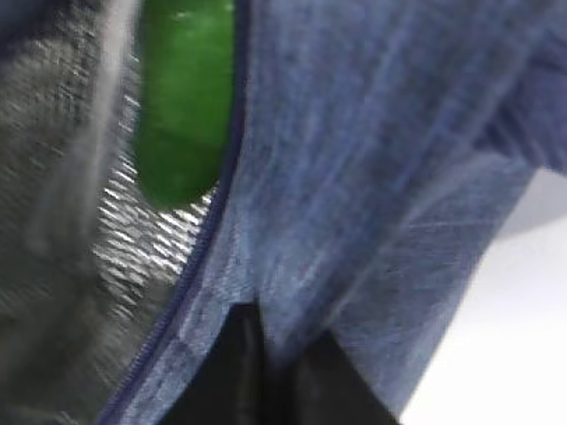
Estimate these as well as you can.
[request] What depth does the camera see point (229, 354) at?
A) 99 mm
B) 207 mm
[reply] A)
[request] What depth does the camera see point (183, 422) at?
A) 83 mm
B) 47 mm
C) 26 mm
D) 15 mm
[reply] A)
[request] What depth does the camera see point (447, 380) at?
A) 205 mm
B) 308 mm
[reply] A)
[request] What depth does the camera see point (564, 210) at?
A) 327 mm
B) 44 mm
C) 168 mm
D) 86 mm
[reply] C)
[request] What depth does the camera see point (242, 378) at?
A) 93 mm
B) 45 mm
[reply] A)
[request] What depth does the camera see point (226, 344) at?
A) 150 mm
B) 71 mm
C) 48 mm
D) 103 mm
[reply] D)
